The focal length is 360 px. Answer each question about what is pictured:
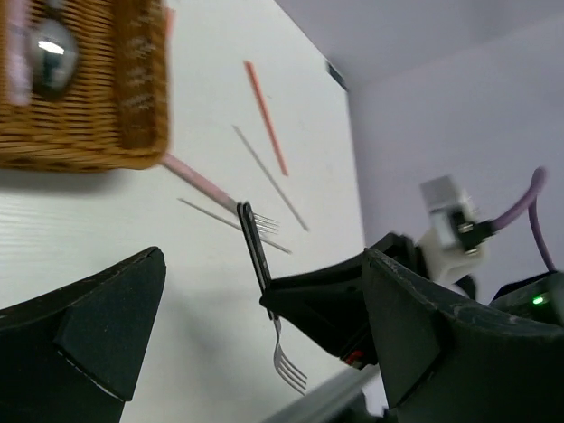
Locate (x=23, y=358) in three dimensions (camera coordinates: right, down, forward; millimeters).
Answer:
(-50, 28, 66)

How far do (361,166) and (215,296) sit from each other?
66.6cm

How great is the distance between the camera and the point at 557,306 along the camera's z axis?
22.0 centimetres

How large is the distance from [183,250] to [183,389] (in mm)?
141

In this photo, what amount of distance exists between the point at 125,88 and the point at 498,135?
0.803 meters

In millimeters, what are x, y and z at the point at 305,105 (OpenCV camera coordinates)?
(46, -212, 712)

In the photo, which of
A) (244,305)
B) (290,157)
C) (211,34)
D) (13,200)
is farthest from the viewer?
(290,157)

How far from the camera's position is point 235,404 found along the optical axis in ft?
1.354

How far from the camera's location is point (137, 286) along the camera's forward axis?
12.0cm

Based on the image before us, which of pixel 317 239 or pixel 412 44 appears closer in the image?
pixel 317 239

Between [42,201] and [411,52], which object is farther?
[411,52]

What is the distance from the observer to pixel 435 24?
78.2 centimetres

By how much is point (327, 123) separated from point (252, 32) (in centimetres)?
28.1

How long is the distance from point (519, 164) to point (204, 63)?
2.308 ft

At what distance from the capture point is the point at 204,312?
1.295 feet

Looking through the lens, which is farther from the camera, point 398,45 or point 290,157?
point 398,45

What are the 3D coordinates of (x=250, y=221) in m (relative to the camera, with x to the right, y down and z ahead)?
(-0.025, 0.008, 0.282)

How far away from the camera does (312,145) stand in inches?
28.03

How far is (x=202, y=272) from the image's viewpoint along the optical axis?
0.402 metres

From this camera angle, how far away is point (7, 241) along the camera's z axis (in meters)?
0.246

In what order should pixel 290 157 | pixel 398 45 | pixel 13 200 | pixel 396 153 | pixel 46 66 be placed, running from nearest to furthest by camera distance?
pixel 13 200 < pixel 46 66 < pixel 290 157 < pixel 398 45 < pixel 396 153

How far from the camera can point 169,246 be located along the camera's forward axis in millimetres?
368

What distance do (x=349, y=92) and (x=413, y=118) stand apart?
7.92 inches
